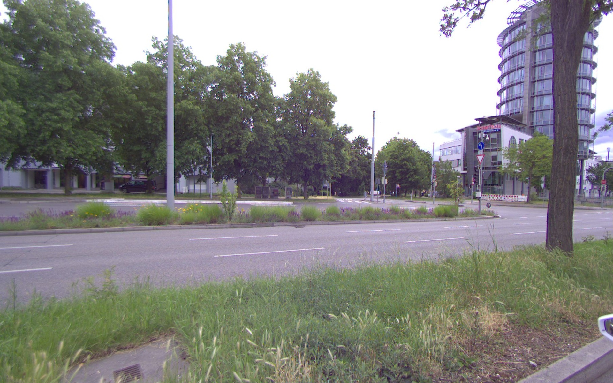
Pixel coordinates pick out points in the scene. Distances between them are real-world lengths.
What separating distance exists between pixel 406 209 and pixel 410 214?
0.52m

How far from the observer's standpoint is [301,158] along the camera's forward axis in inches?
1345

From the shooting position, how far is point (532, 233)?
12581mm

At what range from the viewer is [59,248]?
7665 millimetres

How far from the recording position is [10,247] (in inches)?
305

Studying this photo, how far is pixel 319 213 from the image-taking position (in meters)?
17.7

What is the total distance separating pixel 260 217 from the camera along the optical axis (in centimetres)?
1485

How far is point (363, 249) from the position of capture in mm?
8333

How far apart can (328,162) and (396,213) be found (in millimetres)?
18360

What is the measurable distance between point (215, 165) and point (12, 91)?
51.0 feet

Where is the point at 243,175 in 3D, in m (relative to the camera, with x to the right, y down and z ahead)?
(-7.28, -2.01, 35.17)

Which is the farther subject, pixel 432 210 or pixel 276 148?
pixel 276 148

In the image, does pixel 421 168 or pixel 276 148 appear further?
pixel 421 168

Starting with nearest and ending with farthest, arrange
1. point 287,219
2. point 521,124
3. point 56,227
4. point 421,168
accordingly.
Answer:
point 56,227
point 287,219
point 421,168
point 521,124

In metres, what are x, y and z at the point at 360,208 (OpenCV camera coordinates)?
(2.98, 0.80, 18.01)

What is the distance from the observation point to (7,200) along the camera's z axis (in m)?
19.3

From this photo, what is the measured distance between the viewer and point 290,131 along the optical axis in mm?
33857

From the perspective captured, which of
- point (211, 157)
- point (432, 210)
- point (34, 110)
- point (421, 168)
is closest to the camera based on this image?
point (432, 210)

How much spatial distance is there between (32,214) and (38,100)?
16.3 metres

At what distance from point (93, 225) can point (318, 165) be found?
27407mm

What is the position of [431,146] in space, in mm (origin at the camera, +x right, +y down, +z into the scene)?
(22279, -8210, 57295)

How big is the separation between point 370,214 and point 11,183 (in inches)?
2082

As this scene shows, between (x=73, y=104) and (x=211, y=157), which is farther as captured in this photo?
(x=211, y=157)
